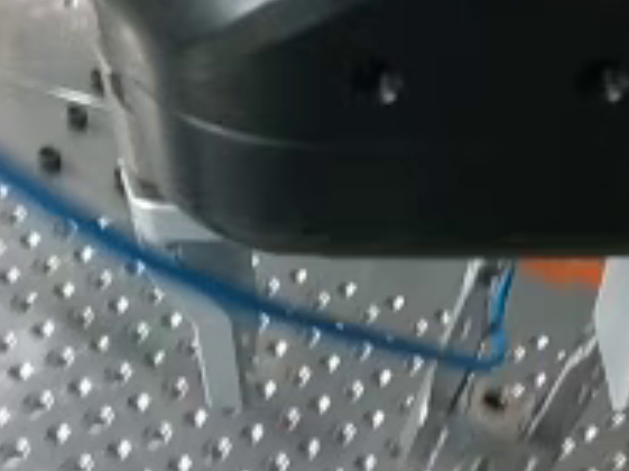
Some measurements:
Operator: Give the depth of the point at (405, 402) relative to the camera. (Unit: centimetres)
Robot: 36.7 centimetres
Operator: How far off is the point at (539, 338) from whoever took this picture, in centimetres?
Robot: 40.9 centimetres
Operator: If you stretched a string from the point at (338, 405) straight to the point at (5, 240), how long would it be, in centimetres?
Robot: 13.9 centimetres
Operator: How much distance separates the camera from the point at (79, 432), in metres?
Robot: 0.331 metres
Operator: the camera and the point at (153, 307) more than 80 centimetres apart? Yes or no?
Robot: no
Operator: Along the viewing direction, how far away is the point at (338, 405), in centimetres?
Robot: 36.0 centimetres
